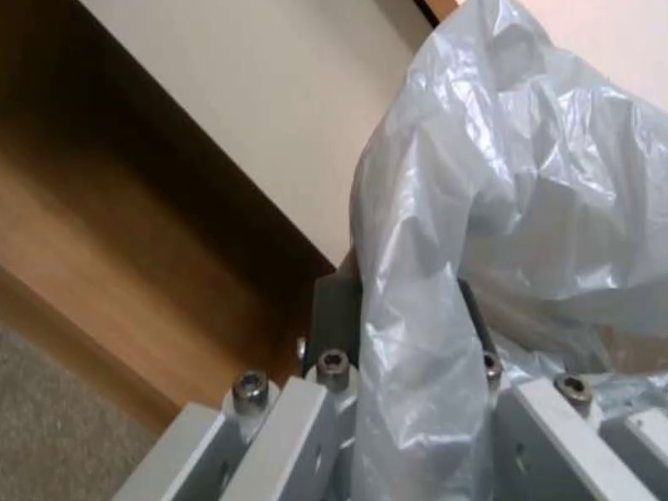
| the spot at pixel (228, 24) compared to the spot at pixel (49, 177), nearer | the spot at pixel (228, 24) |
| the spot at pixel (111, 437) depth estimate | 41.2 cm |
| greater camera distance (the spot at pixel (203, 17), the spot at pixel (148, 178)) | the spot at pixel (148, 178) |
| the spot at pixel (313, 81) camera distance | 26.9 cm |
| the spot at pixel (313, 202) distance from viewpoint | 30.3 cm |
